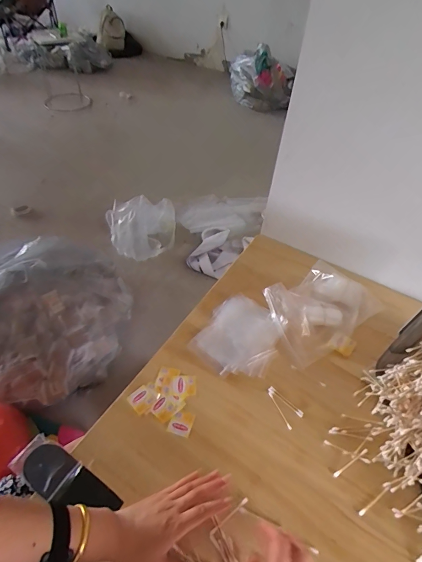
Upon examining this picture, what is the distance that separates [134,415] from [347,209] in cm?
66.8

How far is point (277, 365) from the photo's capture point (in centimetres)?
67.4

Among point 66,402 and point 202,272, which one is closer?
point 66,402

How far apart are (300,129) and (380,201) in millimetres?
262

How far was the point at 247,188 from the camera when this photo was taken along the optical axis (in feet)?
7.320

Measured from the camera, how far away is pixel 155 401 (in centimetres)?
61.9

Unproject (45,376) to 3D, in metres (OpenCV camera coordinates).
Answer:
(-0.523, 0.301, 1.088)

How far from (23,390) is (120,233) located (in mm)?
734

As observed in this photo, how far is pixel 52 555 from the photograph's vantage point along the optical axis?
0.382 m

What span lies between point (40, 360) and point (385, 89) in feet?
3.873

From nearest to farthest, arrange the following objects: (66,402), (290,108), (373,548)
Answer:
(373,548) → (290,108) → (66,402)

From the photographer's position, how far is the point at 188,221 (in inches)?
67.58

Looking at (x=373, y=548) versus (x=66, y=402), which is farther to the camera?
(x=66, y=402)

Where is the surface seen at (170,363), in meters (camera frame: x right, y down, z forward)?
(-0.079, 0.161, 0.668)

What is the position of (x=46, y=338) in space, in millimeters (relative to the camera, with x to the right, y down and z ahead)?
(-528, 186, 1107)

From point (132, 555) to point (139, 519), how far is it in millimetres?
38

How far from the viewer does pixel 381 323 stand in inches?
29.48

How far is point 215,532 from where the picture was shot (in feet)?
1.613

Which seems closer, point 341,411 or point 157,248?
point 341,411

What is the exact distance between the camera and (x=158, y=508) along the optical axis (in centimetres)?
47.7

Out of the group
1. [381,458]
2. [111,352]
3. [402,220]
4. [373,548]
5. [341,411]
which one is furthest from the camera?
[111,352]

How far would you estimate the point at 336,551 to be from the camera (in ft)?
1.601

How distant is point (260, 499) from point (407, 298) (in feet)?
1.923
